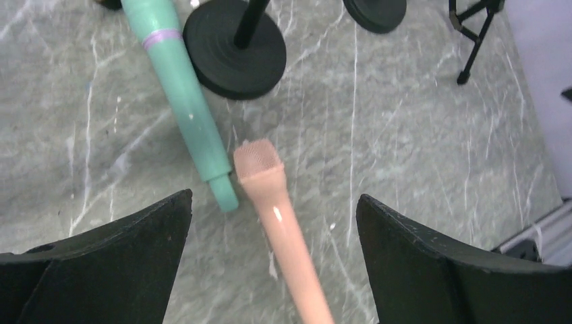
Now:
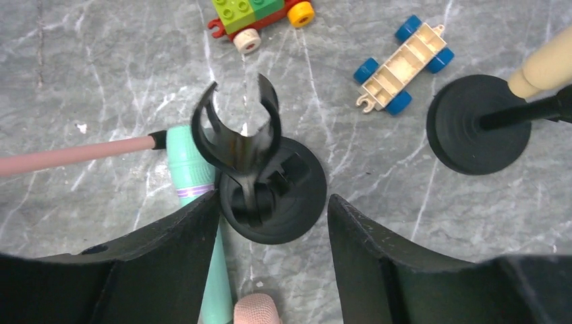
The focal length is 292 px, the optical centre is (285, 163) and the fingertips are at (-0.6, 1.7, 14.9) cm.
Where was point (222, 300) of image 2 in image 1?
[219, 149]
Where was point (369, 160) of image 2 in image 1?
[309, 23]
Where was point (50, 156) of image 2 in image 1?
out of view
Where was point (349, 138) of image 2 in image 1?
[289, 5]
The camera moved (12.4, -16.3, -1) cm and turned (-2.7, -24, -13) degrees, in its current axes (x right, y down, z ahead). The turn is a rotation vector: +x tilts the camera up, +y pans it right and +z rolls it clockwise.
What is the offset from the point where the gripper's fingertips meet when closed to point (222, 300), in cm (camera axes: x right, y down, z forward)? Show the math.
Match in image 1: (219, 149)
Lens distortion: small
Without the rotation = (219, 149) rotated by (2.7, 24, 13) degrees = (349, 135)
Shift in y = 135 − 300 = -165 px
Pixels from centre = 135 − 163 = -28 px
Depth = (focal length × move down − pixels from centre × move ahead) ÷ shift = (292 × (-16.3) − (-28) × (-1)) ÷ (-165) = (-4759.6 − 28) ÷ (-165) = -4787.6 ÷ (-165) = 29.0 cm
Right of the camera = (x − centre x) × depth ÷ focal length = (222 − 285) × 29.0 ÷ 292 = -6.3 cm
Down from the camera = (y − centre y) × depth ÷ focal length = (300 − 163) × 29.0 ÷ 292 = 13.6 cm
Offset = (right, down, depth) − fingertips = (-6.3, 13.6, 29.0) − (-0.6, 1.7, 14.9) = (-5.7, 11.9, 14.1) cm
Would the fingertips close on that exact spot? no
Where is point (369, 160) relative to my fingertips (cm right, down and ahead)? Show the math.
Match in image 1: (309, 23)
Lens distortion: small
Without the rotation = (309, 23) rotated by (2.7, 24, 13) degrees = (488, 7)
Shift in y = 7 − 160 = -153 px
Pixels from centre = 7 − 163 = -156 px
Depth = (focal length × move down − pixels from centre × move ahead) ÷ shift = (292 × (-16.3) − (-156) × (-1)) ÷ (-153) = (-4759.6 − 156) ÷ (-153) = -4915.6 ÷ (-153) = 32.1 cm
Right of the camera = (x − centre x) × depth ÷ focal length = (369 − 285) × 32.1 ÷ 292 = 9.2 cm
Down from the camera = (y − centre y) × depth ÷ focal length = (160 − 163) × 32.1 ÷ 292 = -0.3 cm
Offset = (right, down, depth) − fingertips = (9.2, -0.3, 32.1) − (-0.6, 1.7, 14.9) = (9.8, -2.0, 17.2) cm
Would the fingertips close on that exact spot? no
